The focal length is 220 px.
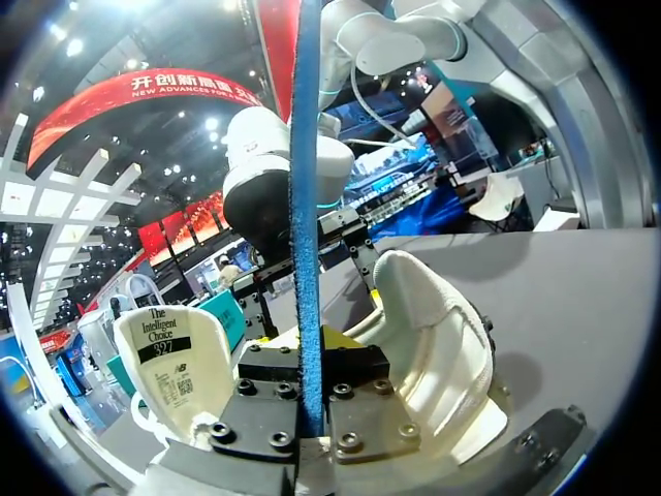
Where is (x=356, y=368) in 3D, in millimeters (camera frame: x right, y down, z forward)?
(13, 45, 72)

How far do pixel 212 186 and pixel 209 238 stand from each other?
1654 mm

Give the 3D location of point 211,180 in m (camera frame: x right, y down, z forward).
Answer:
(-3.575, -2.139, 6.112)

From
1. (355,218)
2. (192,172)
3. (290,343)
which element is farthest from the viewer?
(192,172)

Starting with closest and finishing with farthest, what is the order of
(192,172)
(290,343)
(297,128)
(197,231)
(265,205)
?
(297,128) → (290,343) → (265,205) → (192,172) → (197,231)

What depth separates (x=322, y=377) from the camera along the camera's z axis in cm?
7.1

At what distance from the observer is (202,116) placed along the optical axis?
378.8 centimetres

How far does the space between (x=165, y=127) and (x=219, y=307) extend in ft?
16.996

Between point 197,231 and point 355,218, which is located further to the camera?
point 197,231

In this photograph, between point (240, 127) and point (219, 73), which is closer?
point (240, 127)

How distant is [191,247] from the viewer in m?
5.863

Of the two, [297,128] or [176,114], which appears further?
[176,114]

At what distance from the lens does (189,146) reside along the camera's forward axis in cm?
444.6

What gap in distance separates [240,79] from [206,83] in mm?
1158

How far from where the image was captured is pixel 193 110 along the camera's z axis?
3439 millimetres

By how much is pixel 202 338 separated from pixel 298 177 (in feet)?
0.348

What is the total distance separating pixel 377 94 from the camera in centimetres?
523.1

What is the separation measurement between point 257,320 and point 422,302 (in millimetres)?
134

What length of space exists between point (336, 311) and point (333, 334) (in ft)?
1.151

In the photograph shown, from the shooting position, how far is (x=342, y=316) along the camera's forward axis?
1.281 ft

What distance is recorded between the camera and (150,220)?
523.7 centimetres

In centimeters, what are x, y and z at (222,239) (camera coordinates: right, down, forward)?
(-309.8, -25.1, 624.6)

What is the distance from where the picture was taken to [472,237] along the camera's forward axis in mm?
367
